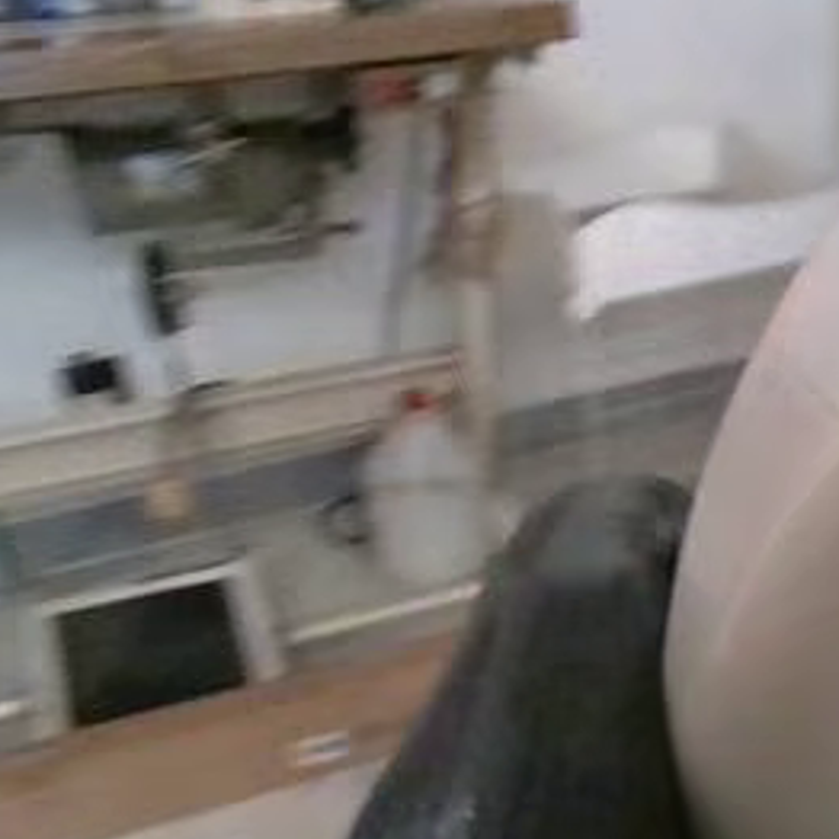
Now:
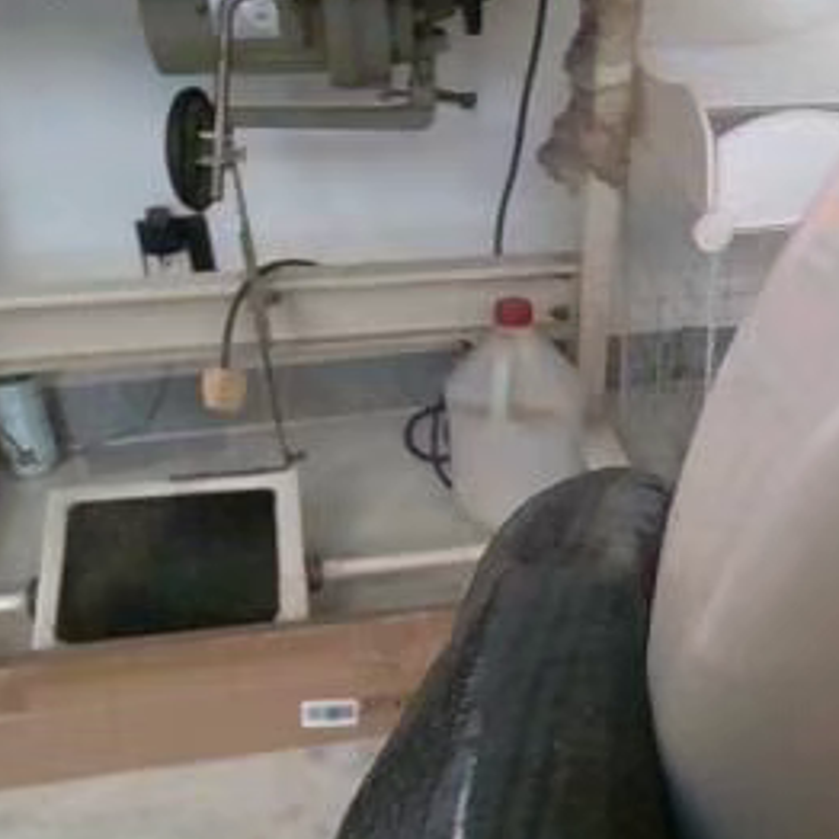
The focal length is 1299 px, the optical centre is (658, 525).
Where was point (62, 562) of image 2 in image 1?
[60, 662]
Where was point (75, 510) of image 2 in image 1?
[59, 619]
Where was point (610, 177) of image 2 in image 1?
[480, 276]
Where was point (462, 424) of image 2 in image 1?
[385, 501]
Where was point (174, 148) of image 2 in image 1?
[149, 290]
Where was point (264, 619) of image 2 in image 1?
[245, 684]
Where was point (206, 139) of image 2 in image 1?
[171, 280]
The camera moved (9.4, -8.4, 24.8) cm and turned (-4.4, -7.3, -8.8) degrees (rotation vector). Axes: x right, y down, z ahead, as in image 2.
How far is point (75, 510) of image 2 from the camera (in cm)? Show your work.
Match in image 1: (59, 619)
Lens distortion: small
Corrected for the turn = (59, 619) rotated by (4.4, 7.3, 8.8) degrees = (250, 441)
Disparity in x = 250 − 75 = 175 px
Pixels from centre = 250 − 658 = -408 px
Depth = (focal length × move right − pixels from centre × move ahead) ÷ disparity = (1299 × 9.4 − (-408) × 24.8) ÷ 175 = (12210.6 − (-10118.4)) ÷ 175 = 22329 ÷ 175 = 127.6 cm
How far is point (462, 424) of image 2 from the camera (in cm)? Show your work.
Match in image 1: (385, 501)
Lens distortion: small
Corrected for the turn = (385, 501) rotated by (4.4, 7.3, 8.8) degrees = (567, 374)
Disparity in x = 567 − 462 = 105 px
Pixels from centre = 567 − 658 = -91 px
Depth = (focal length × move right − pixels from centre × move ahead) ÷ disparity = (1299 × 9.4 − (-91) × 24.8) ÷ 105 = (12210.6 − (-2256.8)) ÷ 105 = 14467.4 ÷ 105 = 137.8 cm
